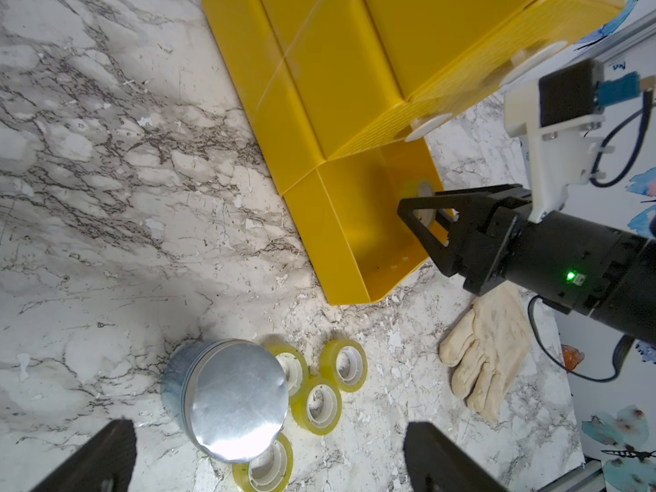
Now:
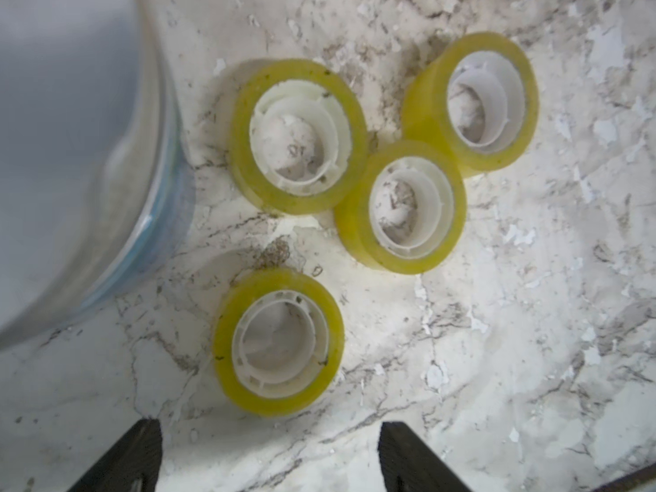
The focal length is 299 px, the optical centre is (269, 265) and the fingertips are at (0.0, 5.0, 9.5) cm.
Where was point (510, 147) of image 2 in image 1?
[358, 382]
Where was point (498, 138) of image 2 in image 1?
[354, 377]
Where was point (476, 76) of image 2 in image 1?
[347, 350]
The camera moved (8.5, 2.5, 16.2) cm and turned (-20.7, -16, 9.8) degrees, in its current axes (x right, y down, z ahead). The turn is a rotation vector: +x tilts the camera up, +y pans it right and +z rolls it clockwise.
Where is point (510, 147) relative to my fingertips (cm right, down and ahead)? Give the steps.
Same point in image 1: (358, 382)
Lens distortion: small, but non-square pixels can throw off triangulation
Depth ~ 11.9 cm
Right of the camera ~ 9.6 cm
Down from the camera ~ -4.4 cm
Offset = (right, down, depth) - fingertips = (9.6, -4.4, 11.9) - (0.0, 5.0, 9.5) = (9.6, -9.4, 2.4) cm
Between the fingers? no
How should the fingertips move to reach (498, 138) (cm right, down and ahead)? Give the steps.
Same point in image 1: (354, 377)
Lens distortion: small, but non-square pixels can throw off triangulation
Depth ~ 12.4 cm
Right of the camera ~ 9.5 cm
Down from the camera ~ -5.0 cm
Offset = (right, down, depth) - fingertips = (9.5, -5.0, 12.4) - (0.0, 5.0, 9.5) = (9.5, -10.0, 2.9) cm
Between the fingers? no
